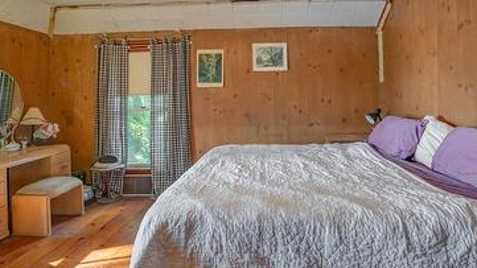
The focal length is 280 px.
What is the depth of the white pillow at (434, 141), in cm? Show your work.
Endpoints: (440, 120), (418, 162)
Actual span ≈ 35.6 cm
Apparent span = sqrt((440 - 418)^2 + (162 - 120)^2) = 47 px
Distance = focal length * actual span / apparent span = 280 * 35.6 / 47 = 212.1 cm
